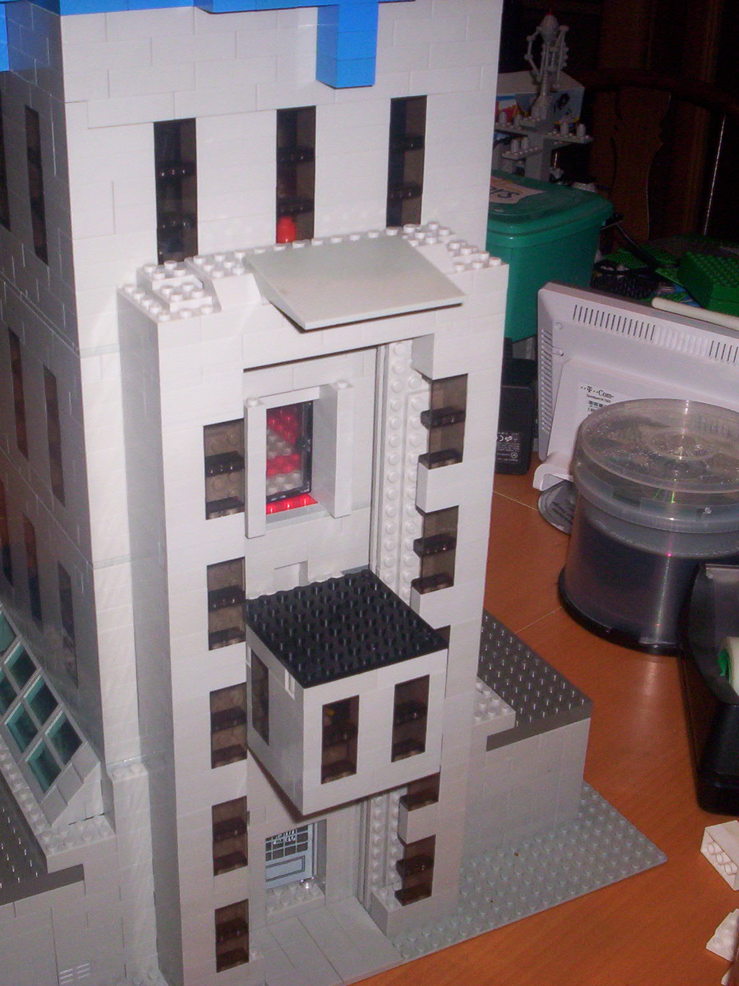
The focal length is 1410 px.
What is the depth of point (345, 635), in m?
0.57
